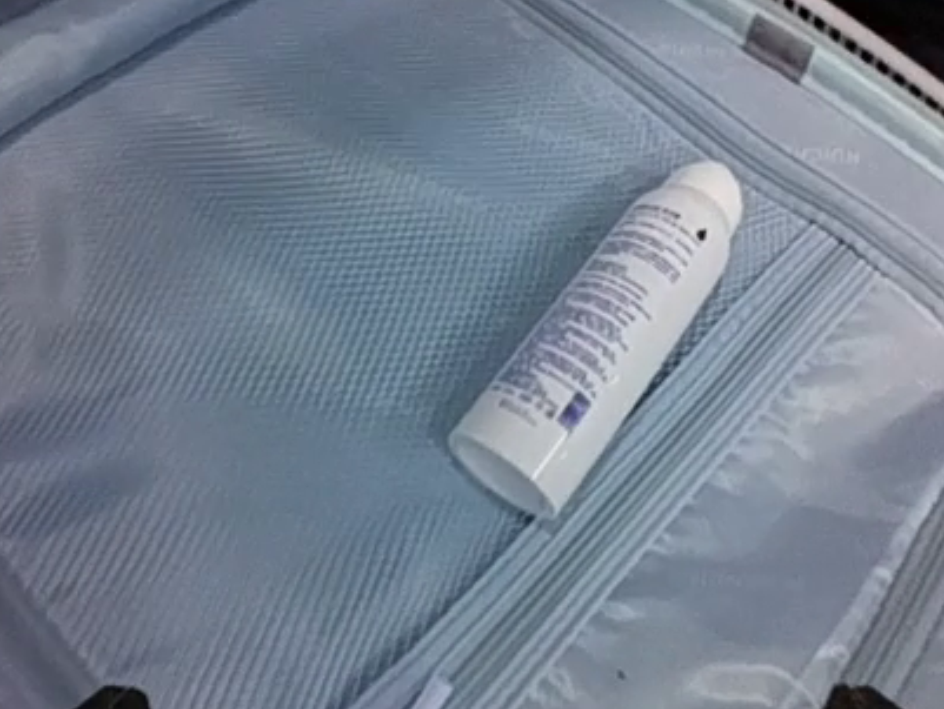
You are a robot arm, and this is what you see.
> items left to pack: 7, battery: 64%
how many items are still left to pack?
there are 7 items left to pack.
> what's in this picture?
a white bottle with printed text is lying on light blue mesh fabric with a zipper next to it, in what looks like an open suitcase.
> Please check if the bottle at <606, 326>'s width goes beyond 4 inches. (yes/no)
No.
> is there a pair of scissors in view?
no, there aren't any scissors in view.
